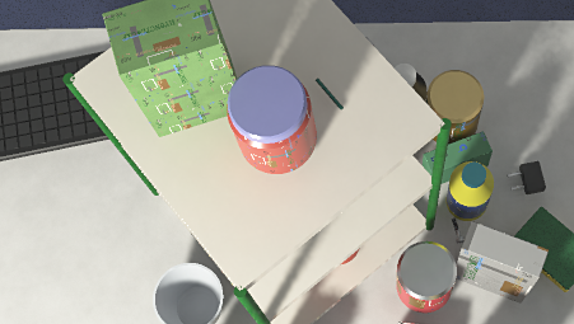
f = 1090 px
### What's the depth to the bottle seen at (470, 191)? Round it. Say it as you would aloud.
One hundred thirty-six centimetres.

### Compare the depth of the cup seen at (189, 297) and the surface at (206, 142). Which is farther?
The cup seen at (189, 297).

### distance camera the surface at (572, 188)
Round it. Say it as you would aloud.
One hundred forty-six centimetres.

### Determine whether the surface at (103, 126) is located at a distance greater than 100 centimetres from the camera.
Yes.

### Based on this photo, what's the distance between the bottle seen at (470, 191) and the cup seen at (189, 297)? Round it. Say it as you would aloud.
Forty centimetres.

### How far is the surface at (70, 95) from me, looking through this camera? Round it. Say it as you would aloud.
One hundred fifty-four centimetres.

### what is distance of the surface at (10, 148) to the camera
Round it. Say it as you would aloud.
One hundred fifty-three centimetres.

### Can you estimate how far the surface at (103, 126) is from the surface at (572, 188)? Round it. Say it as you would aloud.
Sixty-four centimetres.

